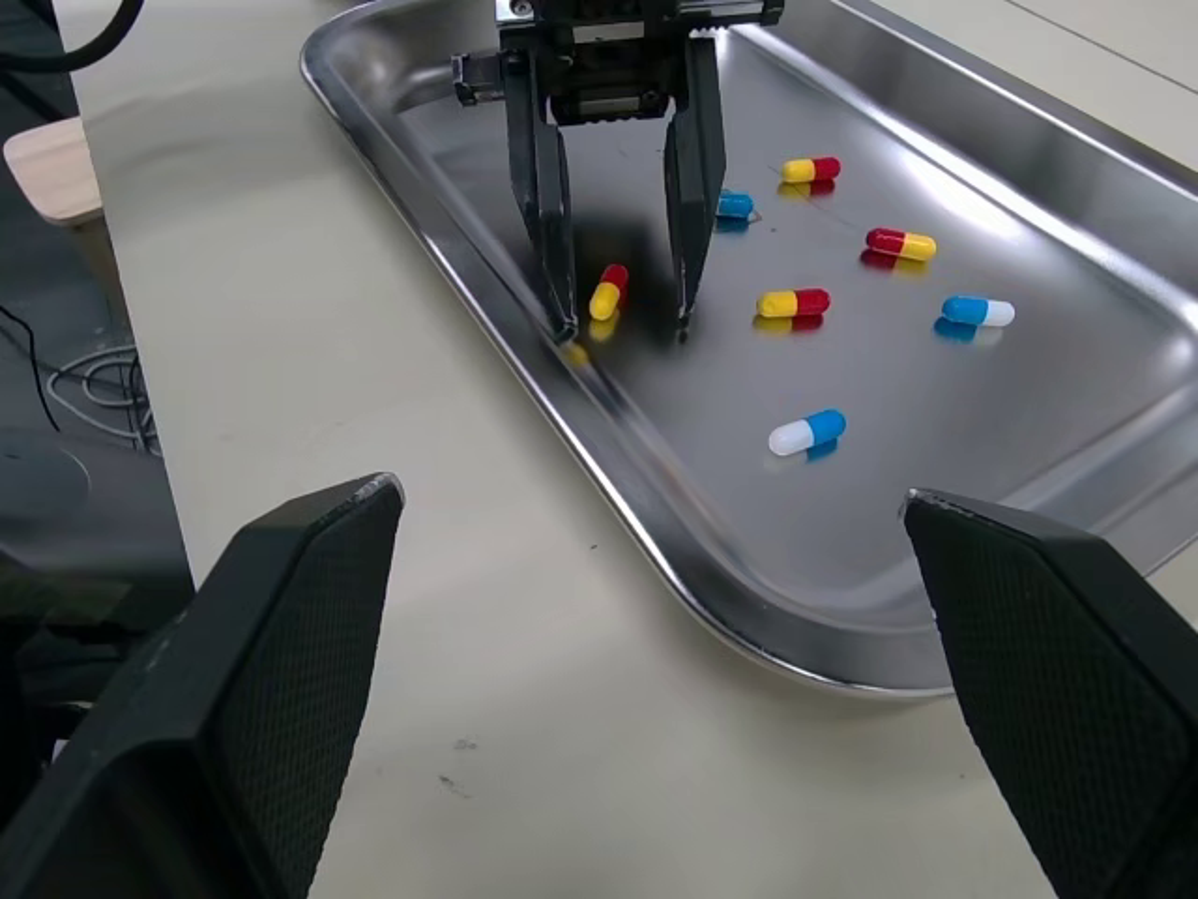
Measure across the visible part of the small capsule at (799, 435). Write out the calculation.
Physical span ≈ 2.1 cm
Endpoints: (769, 446), (845, 419)
Span in pixels = sqrt((845 - 769)^2 + (446 - 419)^2) = 81 px
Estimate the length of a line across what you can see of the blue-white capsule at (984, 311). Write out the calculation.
Physical span ≈ 1.9 cm
Endpoints: (944, 306), (1013, 316)
Span in pixels = sqrt((1013 - 944)^2 + (316 - 306)^2) = 70 px
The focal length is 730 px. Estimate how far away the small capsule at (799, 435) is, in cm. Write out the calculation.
Depth = focal length * physical span / span in pixels = 730 * 2.1 / 81 = 18.9 cm
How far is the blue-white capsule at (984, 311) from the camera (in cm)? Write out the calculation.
Depth = focal length * physical span / span in pixels = 730 * 1.9 / 70 = 19.8 cm
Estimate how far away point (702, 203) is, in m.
0.201
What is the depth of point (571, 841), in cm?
13.4
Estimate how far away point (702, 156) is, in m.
0.203
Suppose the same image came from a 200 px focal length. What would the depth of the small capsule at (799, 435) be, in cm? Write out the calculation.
Depth = focal length * physical span / span in pixels = 200 * 2.1 / 81 = 5.2 cm
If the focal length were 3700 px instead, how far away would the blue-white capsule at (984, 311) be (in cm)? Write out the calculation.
Depth = focal length * physical span / span in pixels = 3700 * 1.9 / 70 = 100.4 cm
